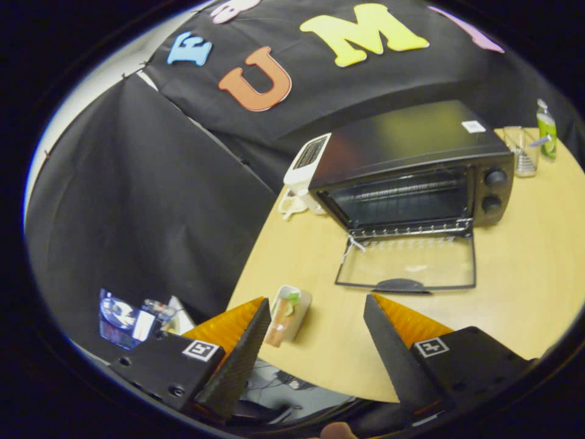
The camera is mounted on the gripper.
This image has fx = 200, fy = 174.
Tell me if the black toaster oven located at (x=409, y=164) is nearer to the camera than 0.1 m.
1: No 2: Yes
1: No
In this picture, how far from the camera is the food located at (x=286, y=316)?
1: 0.680 m 2: 2.479 m 3: 1.298 m 4: 0.356 m
4: 0.356 m
Depth of pixel (x=390, y=221) from the viewer?
1: 0.215 m 2: 0.389 m
2: 0.389 m
For pixel (x=159, y=292) and pixel (x=316, y=185), which is farther from the camera?
1: pixel (x=316, y=185) 2: pixel (x=159, y=292)
2: pixel (x=159, y=292)
Pixel (x=427, y=138) or pixel (x=429, y=199), which one's closer?
1: pixel (x=427, y=138) 2: pixel (x=429, y=199)
1: pixel (x=427, y=138)
